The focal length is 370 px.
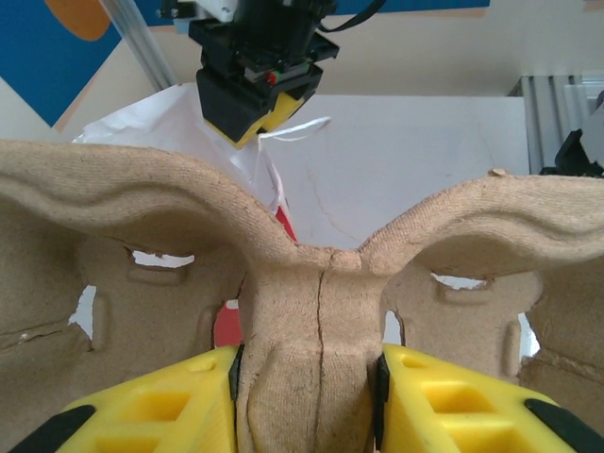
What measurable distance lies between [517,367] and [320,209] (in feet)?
1.517

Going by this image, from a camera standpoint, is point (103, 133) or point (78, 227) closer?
point (78, 227)

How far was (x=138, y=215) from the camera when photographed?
0.271ft

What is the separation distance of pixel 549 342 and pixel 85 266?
0.478 ft

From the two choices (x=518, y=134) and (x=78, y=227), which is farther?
(x=518, y=134)

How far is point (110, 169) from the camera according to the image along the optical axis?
0.077 meters

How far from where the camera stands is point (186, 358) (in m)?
0.104

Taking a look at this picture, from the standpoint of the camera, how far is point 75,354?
111mm

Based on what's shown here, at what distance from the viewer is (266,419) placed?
0.077 meters

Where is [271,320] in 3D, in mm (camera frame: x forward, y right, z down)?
(80, -7, 20)

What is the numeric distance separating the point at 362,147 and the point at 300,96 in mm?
340

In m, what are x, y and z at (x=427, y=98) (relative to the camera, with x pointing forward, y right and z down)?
(0.658, 0.222, -0.227)

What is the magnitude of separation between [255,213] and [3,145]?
2.16 inches

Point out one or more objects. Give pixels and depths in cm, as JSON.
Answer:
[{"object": "pulp carrier", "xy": [311, 274], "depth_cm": 8.0}]

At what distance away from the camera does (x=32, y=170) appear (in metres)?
0.077

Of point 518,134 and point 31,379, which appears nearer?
point 31,379

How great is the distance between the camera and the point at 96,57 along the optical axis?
68.0 cm

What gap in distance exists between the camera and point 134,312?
10.6cm
